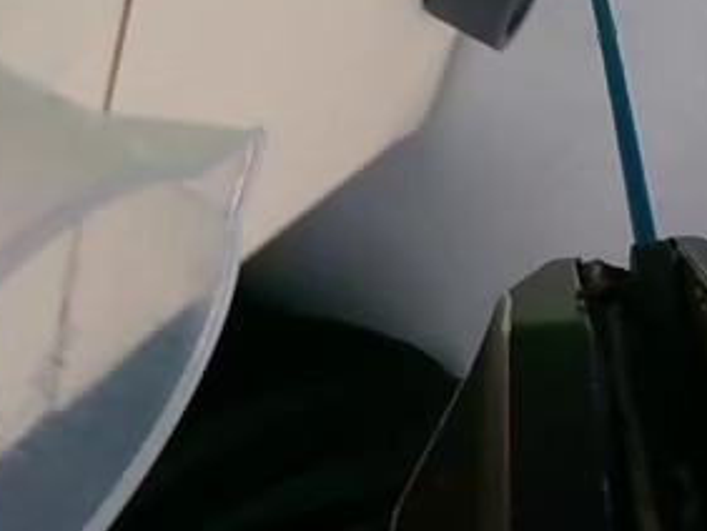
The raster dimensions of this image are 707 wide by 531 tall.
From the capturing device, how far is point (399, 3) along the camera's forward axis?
506 mm

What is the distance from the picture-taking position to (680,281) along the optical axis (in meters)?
0.080

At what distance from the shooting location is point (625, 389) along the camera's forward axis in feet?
0.242

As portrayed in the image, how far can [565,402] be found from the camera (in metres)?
0.065
